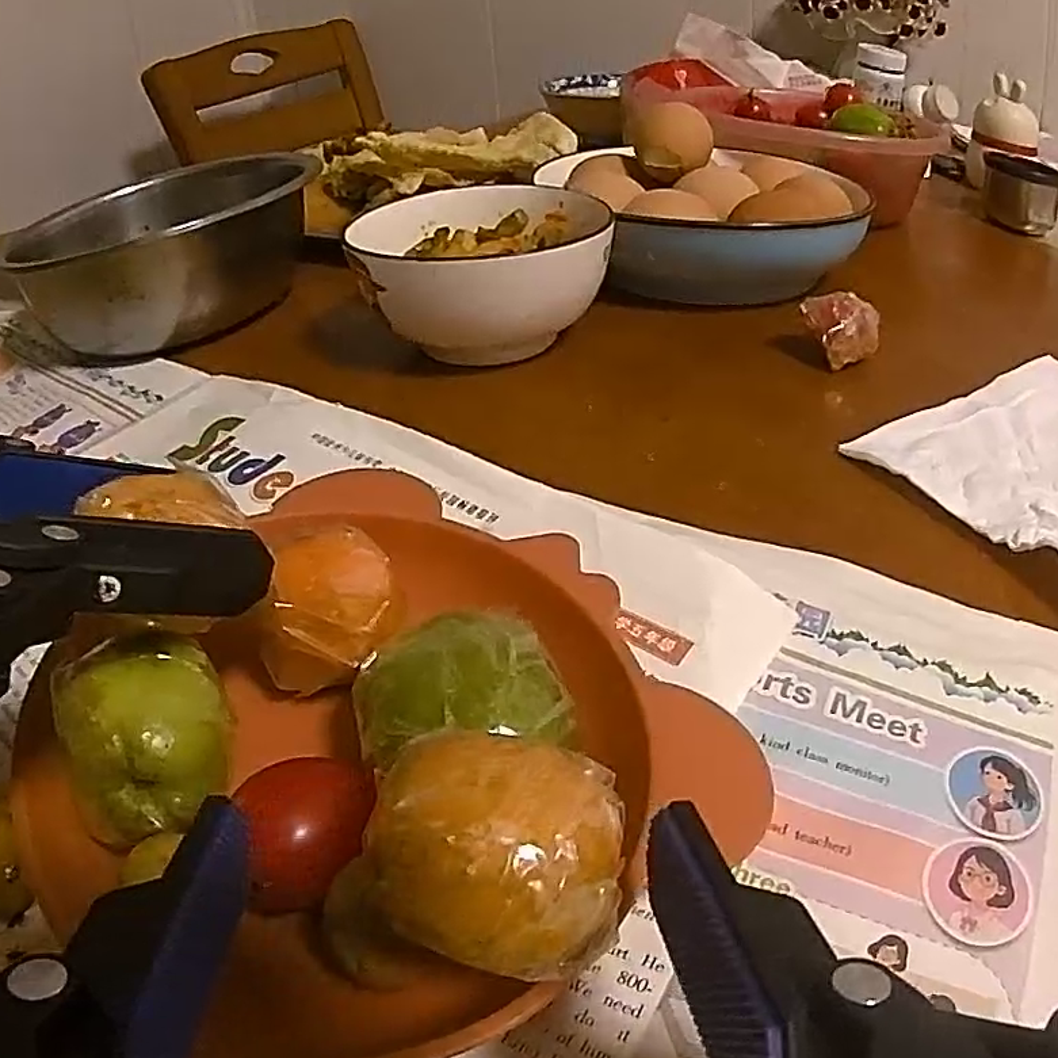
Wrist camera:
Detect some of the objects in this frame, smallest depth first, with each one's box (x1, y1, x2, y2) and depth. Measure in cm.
red tomato: [232, 757, 375, 914], 15.2 cm
green fruit: [352, 611, 576, 769], 15.5 cm
green fruit: [51, 631, 233, 849], 16.0 cm
white bowl: [344, 184, 615, 366], 30.4 cm
blue bowl: [534, 152, 871, 306], 34.5 cm
brown egg: [619, 187, 721, 222], 35.3 cm
brown egg: [729, 175, 852, 225], 35.9 cm
brown egg: [675, 161, 759, 217], 37.2 cm
brown egg: [627, 100, 714, 186], 38.3 cm
brown egg: [566, 153, 646, 211], 39.3 cm
white crumpled paper: [671, 12, 832, 89], 53.6 cm
wooden chair: [141, 18, 383, 164], 92.4 cm

